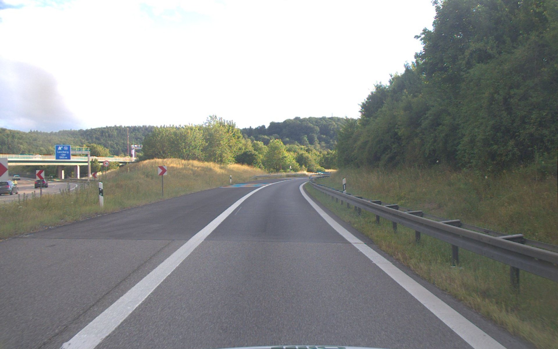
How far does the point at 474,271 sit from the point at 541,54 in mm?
12469

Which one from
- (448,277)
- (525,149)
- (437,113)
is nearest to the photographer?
(448,277)

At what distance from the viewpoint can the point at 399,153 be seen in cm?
3095

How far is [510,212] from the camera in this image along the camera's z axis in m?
12.3

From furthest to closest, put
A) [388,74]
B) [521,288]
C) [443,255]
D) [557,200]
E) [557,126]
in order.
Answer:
[388,74] > [557,126] > [557,200] > [443,255] > [521,288]

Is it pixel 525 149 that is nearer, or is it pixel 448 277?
pixel 448 277

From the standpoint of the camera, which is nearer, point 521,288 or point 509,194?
point 521,288

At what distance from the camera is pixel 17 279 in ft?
21.8

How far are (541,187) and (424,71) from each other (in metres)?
14.1

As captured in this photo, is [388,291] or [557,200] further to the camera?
[557,200]

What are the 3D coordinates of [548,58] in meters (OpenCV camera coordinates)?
(9.49, -3.85, 16.81)

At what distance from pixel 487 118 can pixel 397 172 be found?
1374 cm

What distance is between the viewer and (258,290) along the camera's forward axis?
6.13 metres

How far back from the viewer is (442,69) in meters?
25.7

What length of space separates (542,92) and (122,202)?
16404mm

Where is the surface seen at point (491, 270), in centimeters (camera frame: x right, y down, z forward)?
(310, 141, 703)

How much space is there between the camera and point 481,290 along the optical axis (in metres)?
6.22

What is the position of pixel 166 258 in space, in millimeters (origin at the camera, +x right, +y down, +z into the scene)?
(-2061, 1449, 8259)

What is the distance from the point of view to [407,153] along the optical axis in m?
28.0

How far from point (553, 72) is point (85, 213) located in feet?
54.4

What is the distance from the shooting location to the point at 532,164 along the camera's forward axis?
14.6 metres

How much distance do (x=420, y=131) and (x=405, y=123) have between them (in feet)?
12.6

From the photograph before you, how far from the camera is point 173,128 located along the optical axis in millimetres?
73538
